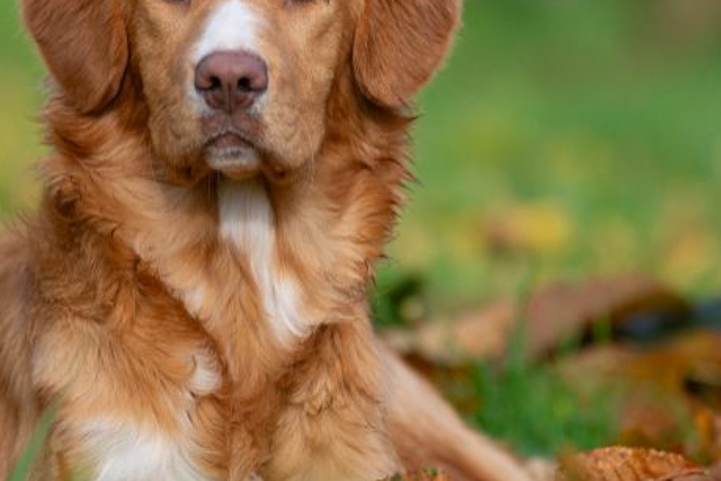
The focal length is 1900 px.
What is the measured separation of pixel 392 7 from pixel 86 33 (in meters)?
0.67

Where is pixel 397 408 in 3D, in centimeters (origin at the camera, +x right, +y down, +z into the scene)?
(8, 37, 425)

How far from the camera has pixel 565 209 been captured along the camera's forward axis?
7.77 meters

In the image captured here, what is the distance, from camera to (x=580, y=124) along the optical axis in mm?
10272

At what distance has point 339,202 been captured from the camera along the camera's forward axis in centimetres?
402

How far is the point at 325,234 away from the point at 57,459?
75 cm

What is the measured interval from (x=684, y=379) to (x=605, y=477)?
128cm

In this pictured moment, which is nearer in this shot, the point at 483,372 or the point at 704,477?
the point at 704,477

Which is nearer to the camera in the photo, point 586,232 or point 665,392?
point 665,392

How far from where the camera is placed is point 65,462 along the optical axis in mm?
3632

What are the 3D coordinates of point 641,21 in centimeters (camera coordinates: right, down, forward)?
(212, -166, 1445)

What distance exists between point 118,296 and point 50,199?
0.28 m

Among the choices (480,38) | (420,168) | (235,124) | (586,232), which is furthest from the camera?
(480,38)

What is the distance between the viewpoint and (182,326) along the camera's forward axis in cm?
379

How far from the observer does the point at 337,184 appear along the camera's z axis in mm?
4021

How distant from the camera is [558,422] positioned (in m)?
4.87

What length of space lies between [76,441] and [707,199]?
5.30 m

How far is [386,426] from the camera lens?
13.1ft

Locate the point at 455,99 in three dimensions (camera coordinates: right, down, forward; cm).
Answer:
(56, -83, 1123)

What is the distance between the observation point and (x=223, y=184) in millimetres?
3951

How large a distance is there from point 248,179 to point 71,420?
0.66 metres

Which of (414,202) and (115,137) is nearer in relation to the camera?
(115,137)

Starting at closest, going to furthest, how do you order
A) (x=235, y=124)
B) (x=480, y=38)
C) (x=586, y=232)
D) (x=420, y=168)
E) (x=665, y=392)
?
(x=235, y=124)
(x=665, y=392)
(x=586, y=232)
(x=420, y=168)
(x=480, y=38)
